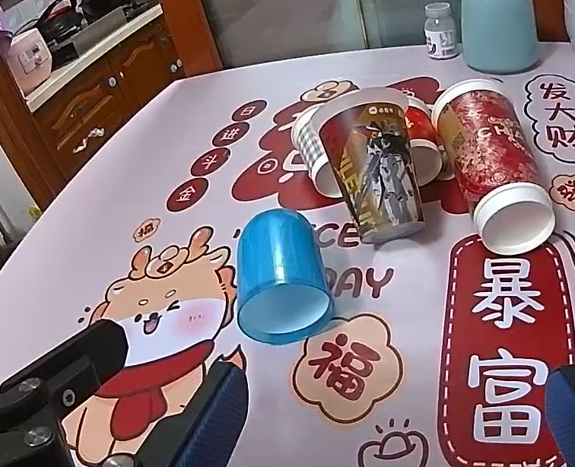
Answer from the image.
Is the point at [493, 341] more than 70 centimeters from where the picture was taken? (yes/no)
no
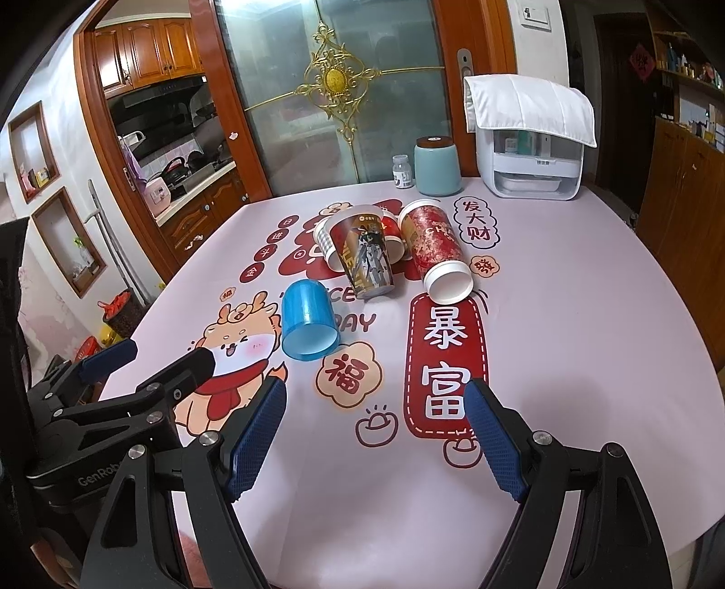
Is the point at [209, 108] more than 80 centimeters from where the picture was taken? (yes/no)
yes
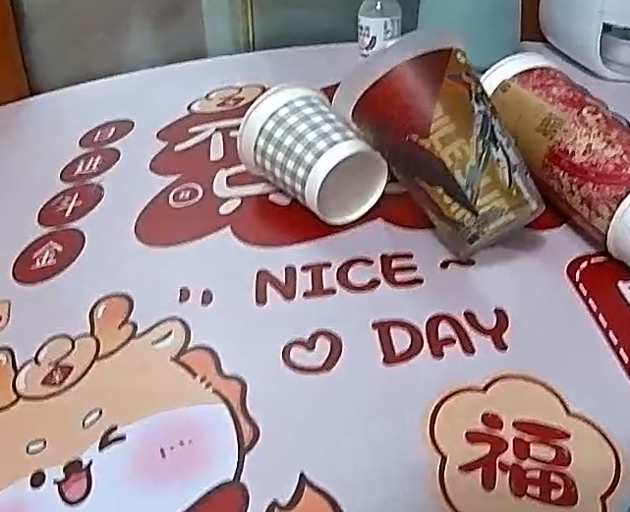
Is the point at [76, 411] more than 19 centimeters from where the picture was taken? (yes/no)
yes
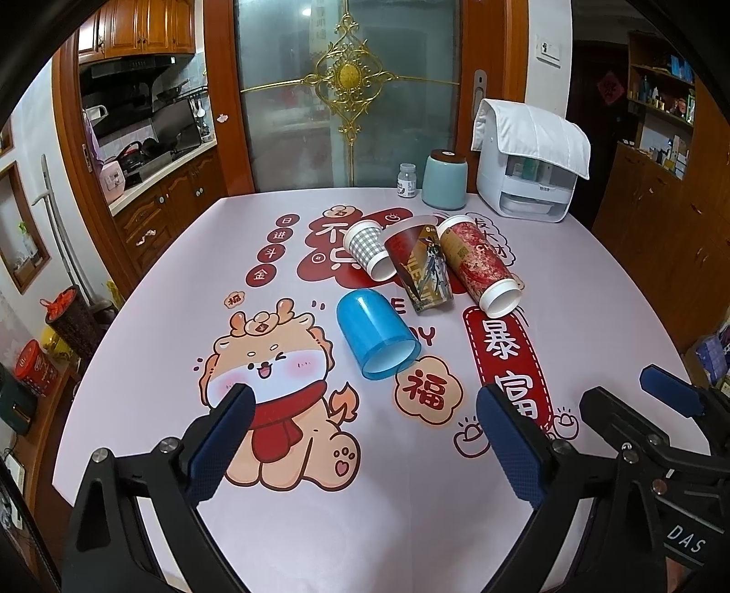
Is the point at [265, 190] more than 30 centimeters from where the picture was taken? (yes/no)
yes
